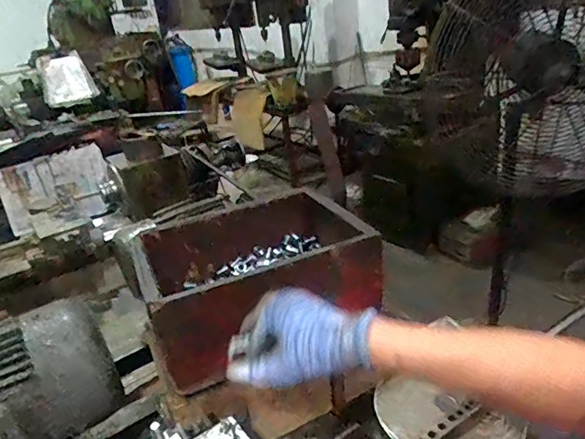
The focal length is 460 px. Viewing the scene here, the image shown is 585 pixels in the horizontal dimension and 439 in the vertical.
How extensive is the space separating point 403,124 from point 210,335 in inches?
69.35

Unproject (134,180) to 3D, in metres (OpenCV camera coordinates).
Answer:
(-0.449, -0.110, 1.307)

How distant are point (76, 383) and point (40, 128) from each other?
2.31 m

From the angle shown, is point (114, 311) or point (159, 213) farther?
point (114, 311)

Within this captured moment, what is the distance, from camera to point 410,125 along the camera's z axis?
210.1cm

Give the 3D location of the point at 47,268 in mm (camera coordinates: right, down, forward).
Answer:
(-633, 126, 1191)

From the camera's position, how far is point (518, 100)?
131.5cm

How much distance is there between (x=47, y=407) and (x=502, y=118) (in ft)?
4.72

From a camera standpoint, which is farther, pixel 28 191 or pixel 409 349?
pixel 28 191

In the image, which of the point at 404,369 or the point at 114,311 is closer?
the point at 404,369

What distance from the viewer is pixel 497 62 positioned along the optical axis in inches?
45.42

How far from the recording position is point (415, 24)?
203.6 centimetres

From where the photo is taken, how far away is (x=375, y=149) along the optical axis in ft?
8.29

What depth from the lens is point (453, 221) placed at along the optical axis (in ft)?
8.07

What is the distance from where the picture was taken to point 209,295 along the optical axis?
59.9cm

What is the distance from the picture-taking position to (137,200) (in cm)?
133.0

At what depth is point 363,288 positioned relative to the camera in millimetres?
703

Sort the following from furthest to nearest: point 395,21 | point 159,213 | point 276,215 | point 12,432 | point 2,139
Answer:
point 2,139
point 395,21
point 159,213
point 276,215
point 12,432

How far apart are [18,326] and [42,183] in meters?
2.23

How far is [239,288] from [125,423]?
422mm

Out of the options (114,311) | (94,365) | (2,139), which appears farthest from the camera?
(2,139)

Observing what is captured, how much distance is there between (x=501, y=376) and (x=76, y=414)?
540 millimetres

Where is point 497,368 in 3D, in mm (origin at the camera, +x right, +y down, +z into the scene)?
(172, 125, 382)
